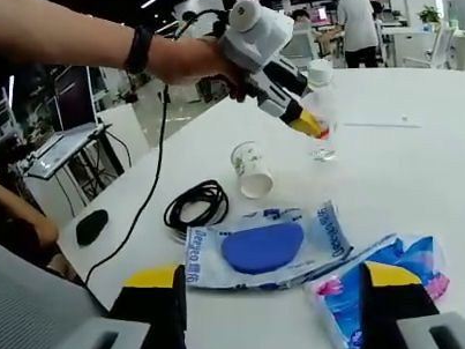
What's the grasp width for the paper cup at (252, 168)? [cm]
Around 5 cm across.

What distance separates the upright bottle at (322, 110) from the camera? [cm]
Roughly 32 cm.

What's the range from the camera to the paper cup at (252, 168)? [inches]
Close to 15 in.

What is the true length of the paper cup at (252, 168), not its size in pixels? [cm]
Around 9 cm, longest side.

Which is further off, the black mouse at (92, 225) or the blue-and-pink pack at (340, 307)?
The black mouse, I'd say.

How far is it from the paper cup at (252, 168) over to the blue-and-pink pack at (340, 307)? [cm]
Just about 24 cm.

